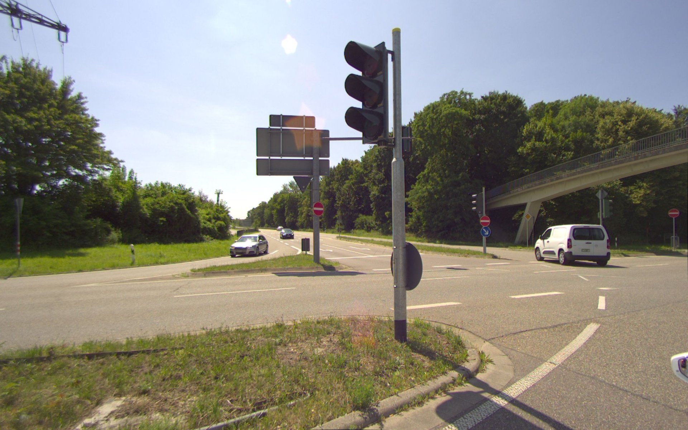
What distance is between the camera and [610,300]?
7047 mm

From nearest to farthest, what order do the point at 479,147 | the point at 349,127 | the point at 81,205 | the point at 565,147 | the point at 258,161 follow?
the point at 349,127 < the point at 258,161 < the point at 81,205 < the point at 565,147 < the point at 479,147

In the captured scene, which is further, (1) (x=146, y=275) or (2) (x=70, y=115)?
(2) (x=70, y=115)

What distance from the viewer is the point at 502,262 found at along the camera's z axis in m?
16.3

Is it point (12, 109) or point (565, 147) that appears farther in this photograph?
point (565, 147)

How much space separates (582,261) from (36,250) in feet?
89.5

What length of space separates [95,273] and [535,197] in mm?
36088

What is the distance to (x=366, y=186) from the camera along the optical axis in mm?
74850

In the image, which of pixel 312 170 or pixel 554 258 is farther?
pixel 554 258

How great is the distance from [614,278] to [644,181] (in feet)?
124

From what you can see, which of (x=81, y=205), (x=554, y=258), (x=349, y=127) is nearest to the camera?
(x=349, y=127)

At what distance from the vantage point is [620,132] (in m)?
39.2

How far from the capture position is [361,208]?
77383mm

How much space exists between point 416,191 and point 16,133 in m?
36.8

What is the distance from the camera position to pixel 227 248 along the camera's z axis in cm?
2713

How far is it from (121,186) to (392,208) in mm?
33173

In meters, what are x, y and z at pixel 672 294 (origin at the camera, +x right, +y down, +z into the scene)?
(6.98, 1.58, 7.57)

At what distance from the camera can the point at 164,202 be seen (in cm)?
2951

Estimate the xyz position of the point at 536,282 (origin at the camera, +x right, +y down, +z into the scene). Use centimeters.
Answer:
(525, 171, 973)

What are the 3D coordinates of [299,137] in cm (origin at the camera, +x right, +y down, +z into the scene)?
(-208, -342, 1567)

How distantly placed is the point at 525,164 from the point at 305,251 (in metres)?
31.6

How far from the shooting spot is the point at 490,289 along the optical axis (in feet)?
27.7

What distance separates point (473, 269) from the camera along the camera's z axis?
43.1 ft
